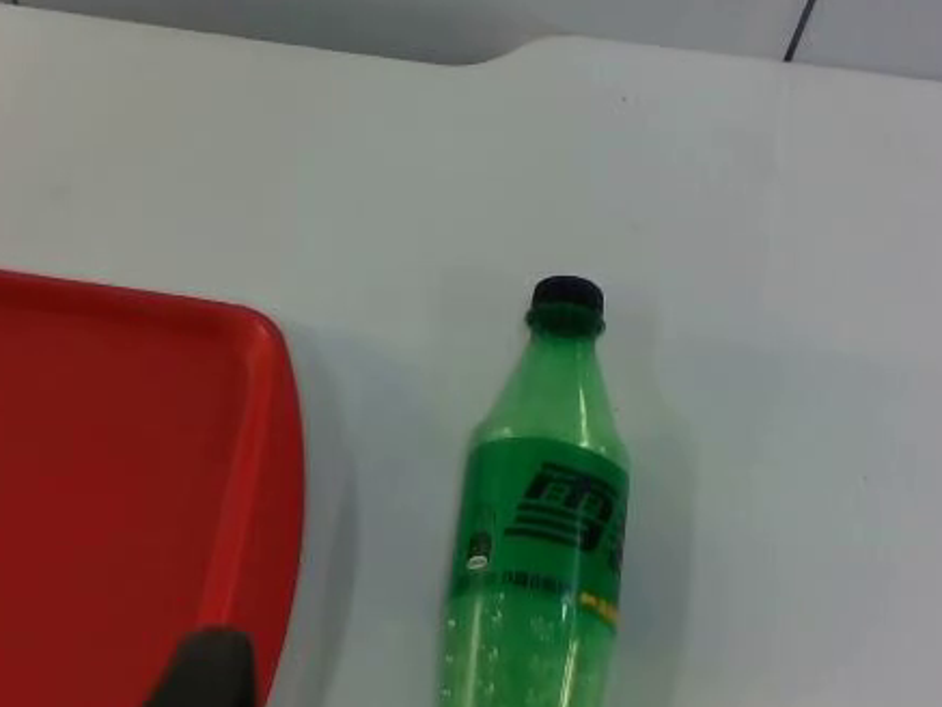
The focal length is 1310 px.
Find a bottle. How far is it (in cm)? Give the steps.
Pixel: (542, 516)
Edge pixels: (453, 553), (618, 570)
Size in the image = sqrt((618 - 453)^2 + (570 - 553)^2) = 166 px
Real size: about 5.8 cm
Depth = focal length * real size / size in the image = 1310 * 5.8 / 166 = 45.8 cm
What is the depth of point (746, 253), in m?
0.58
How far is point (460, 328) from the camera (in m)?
0.57
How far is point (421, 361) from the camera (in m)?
0.56
